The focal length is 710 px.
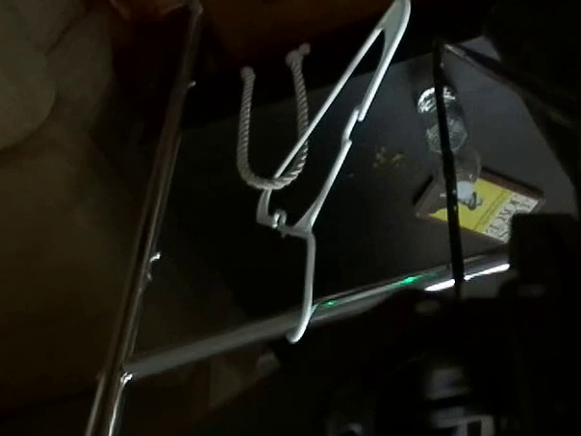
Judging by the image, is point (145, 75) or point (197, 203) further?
point (145, 75)

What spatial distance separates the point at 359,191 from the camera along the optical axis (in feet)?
3.579

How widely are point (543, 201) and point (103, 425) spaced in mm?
780

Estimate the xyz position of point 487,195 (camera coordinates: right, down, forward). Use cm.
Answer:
(31.5, -3.5, 110.0)

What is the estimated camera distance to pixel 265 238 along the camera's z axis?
1.148 metres

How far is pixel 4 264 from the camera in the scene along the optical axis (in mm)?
1156

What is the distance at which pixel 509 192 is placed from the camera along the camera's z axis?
1092 mm

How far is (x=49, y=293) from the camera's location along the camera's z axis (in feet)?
3.926

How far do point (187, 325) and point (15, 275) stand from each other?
0.290 meters

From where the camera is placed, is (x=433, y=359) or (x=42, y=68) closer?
(x=433, y=359)

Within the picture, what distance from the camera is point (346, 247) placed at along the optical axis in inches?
46.14

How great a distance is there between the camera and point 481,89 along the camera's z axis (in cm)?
97.5

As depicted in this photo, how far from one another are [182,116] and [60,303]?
39.9cm

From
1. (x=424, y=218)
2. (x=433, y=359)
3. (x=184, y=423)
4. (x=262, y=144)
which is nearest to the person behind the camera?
(x=433, y=359)

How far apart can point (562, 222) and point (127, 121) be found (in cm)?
125.5

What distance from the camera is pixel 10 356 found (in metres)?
1.297

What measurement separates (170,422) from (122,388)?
709 mm

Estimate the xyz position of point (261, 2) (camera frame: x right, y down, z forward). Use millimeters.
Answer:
(-56, -430, 1420)

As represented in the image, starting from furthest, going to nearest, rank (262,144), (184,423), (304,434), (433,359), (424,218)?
(184,423), (424,218), (262,144), (433,359), (304,434)

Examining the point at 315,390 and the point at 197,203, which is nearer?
the point at 315,390

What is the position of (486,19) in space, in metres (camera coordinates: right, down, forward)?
(0.242, -0.247, 0.842)

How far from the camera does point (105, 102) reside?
128.5 cm

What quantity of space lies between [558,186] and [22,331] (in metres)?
0.903
